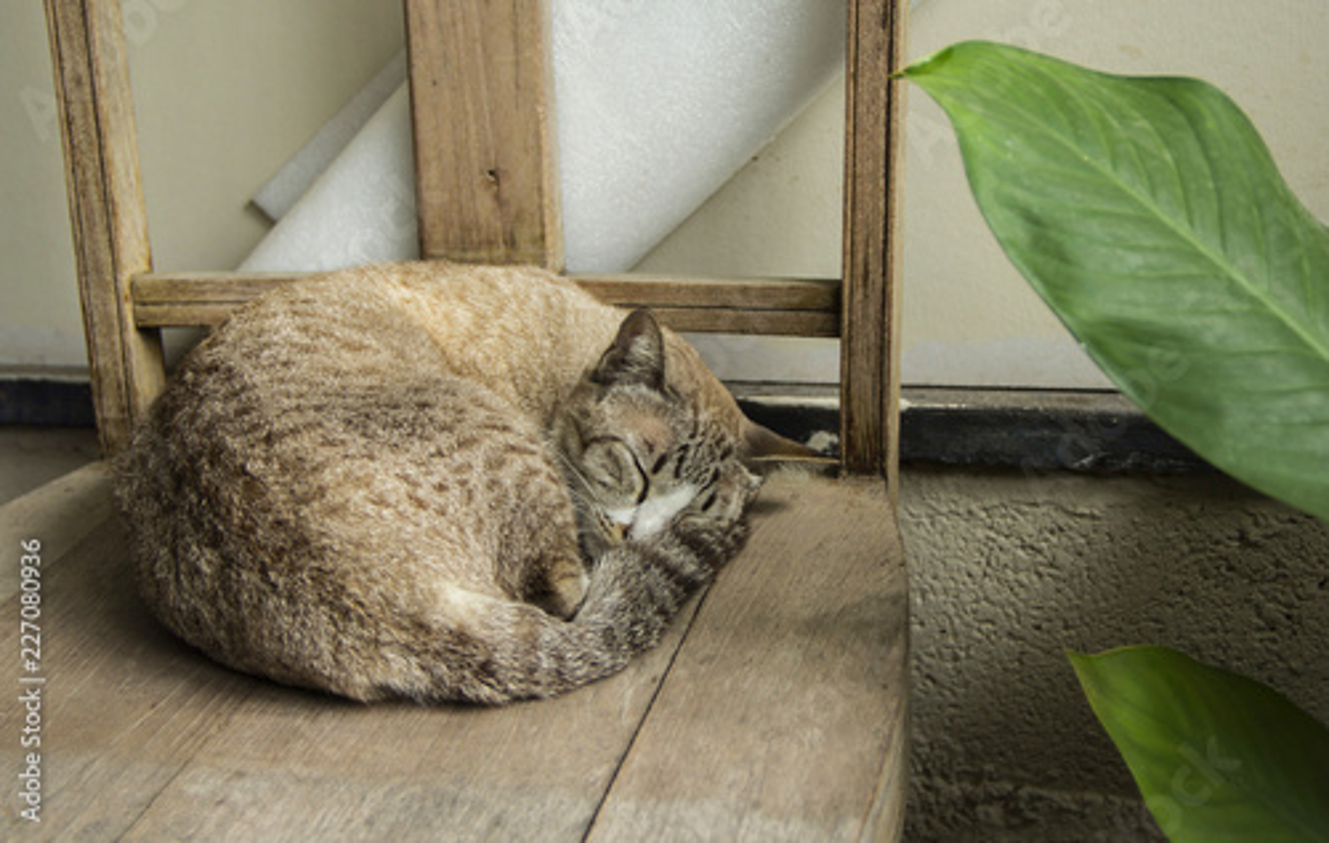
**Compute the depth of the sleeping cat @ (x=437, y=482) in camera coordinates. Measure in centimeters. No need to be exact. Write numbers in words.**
Eighty-four centimetres

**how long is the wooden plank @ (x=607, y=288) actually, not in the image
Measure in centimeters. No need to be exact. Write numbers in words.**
Thirty-nine centimetres

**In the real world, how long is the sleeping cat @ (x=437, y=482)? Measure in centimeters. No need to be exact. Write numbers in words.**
Thirty-two centimetres

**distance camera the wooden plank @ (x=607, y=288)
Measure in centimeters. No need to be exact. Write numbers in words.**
One hundred one centimetres

